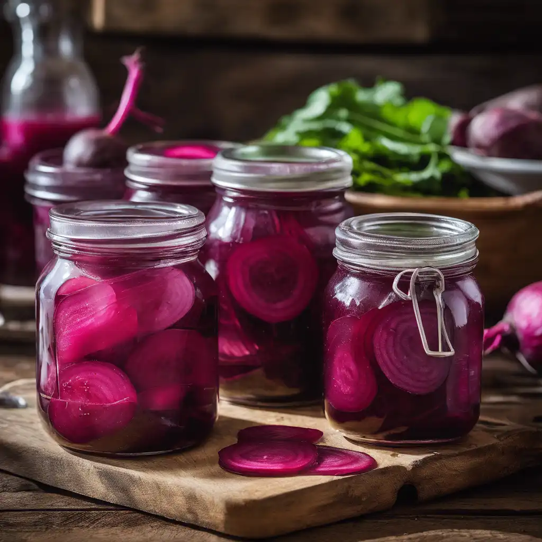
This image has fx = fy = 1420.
How far off is the silver jar lid located at [126, 225] from whoever took this picture? Reply in plain English.
The image puts the silver jar lid located at [126, 225] at a depth of 727 millimeters.
How far back from the lens is the beet with pink stem located at [108, 136]? Reply in plain English.
The distance from the camera to the beet with pink stem located at [108, 136] is 934 millimeters.
Compute the depth of the glass mason jar located at [273, 266] in camera coordinates. Reply in plain English.
The depth of the glass mason jar located at [273, 266] is 784 millimeters.
Would you say the spot at pixel [32, 39] or the spot at pixel [325, 451] is farther from the camera? Reply in plain English.
In terms of distance to the camera, between the spot at pixel [32, 39] and the spot at pixel [325, 451] the larger belongs to the spot at pixel [32, 39].
